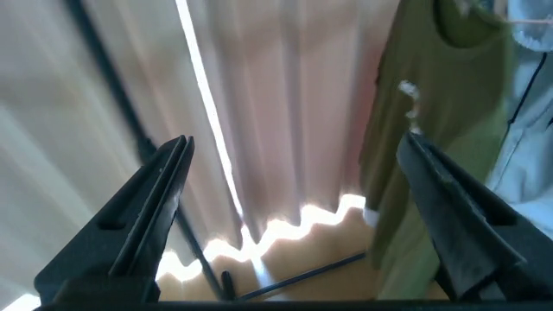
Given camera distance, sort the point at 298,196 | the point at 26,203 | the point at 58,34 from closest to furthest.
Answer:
the point at 58,34 < the point at 26,203 < the point at 298,196

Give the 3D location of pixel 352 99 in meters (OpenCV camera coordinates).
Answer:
(0.204, -0.148, 0.746)

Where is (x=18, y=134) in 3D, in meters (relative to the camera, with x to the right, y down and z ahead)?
(-0.510, -0.042, 0.553)

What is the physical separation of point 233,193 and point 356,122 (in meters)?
0.408

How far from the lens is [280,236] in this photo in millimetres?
1062

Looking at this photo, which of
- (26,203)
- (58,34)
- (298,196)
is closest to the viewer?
(58,34)

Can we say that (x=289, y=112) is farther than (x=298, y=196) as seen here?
No

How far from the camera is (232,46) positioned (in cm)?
54.5

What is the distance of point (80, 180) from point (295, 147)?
541 mm

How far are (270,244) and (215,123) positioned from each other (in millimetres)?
589

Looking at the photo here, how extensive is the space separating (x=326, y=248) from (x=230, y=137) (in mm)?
604

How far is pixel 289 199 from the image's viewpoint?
0.936 meters

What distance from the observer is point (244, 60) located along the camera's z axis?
57.2 centimetres

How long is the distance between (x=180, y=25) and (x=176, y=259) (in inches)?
30.25

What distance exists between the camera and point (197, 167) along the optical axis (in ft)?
2.326

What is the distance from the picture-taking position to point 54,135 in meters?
0.573

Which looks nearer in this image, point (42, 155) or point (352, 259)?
point (42, 155)

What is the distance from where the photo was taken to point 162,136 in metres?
0.636

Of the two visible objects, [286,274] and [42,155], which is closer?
[42,155]

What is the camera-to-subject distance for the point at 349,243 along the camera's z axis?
1.049m

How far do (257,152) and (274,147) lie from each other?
49 mm

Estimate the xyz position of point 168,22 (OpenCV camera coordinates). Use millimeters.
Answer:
(-185, -231, 483)

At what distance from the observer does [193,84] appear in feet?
1.868
